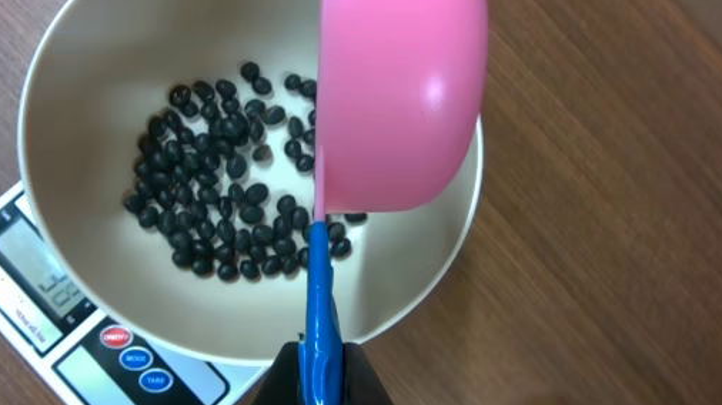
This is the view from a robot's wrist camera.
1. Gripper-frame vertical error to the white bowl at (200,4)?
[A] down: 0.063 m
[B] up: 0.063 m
B
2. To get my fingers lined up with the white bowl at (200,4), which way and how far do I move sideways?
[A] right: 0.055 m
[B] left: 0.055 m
B
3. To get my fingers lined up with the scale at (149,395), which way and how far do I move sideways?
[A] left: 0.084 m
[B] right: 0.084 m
A
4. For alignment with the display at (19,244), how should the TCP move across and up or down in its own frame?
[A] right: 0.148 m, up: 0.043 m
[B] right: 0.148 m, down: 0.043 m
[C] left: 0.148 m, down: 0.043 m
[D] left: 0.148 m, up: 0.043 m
C
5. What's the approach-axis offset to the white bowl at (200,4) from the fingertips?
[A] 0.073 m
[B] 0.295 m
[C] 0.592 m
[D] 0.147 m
D
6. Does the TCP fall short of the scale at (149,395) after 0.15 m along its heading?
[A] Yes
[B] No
B
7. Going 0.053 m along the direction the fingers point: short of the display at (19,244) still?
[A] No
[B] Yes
B
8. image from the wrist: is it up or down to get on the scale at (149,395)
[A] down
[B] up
A
